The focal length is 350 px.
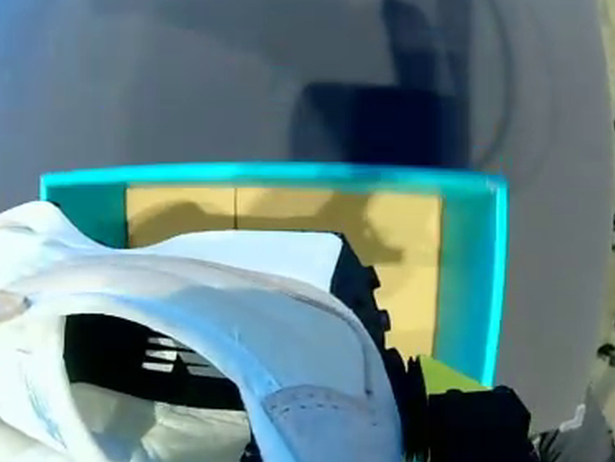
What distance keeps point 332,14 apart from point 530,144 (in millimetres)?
266

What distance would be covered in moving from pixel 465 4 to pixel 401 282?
33.0 cm

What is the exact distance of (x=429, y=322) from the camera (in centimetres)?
34.8

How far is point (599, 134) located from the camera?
0.30 m

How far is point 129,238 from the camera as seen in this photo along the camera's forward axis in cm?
38.1

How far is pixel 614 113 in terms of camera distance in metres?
0.92

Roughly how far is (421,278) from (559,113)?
0.26m

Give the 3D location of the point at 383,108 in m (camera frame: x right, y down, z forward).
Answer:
(0.074, -0.126, 0.336)

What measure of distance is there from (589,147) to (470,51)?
0.19 meters

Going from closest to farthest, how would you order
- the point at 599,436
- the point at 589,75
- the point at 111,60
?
the point at 589,75
the point at 111,60
the point at 599,436

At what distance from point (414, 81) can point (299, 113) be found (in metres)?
0.12

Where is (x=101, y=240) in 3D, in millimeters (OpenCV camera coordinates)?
(-229, 11, 335)

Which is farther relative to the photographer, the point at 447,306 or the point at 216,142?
the point at 216,142

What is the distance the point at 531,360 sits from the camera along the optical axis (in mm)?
342

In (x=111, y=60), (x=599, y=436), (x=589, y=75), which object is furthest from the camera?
(x=599, y=436)

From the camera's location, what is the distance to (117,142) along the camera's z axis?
0.38 m

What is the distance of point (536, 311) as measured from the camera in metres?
0.34

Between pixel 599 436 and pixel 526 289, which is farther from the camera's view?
pixel 599 436

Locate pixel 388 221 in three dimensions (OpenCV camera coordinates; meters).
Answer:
(0.081, -0.009, 0.344)

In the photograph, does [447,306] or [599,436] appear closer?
[447,306]

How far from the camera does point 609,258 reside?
0.32 meters

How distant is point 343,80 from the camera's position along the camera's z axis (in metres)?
0.34

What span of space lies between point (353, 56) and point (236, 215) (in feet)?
0.68
